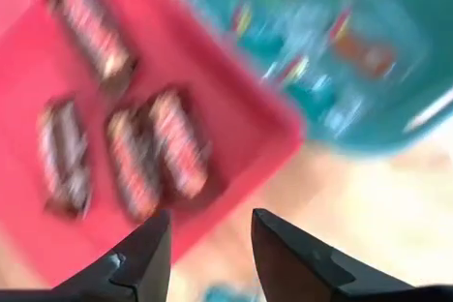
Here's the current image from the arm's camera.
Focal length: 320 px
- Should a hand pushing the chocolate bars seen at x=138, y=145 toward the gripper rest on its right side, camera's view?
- No.
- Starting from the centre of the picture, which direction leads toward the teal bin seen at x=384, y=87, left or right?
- Right.
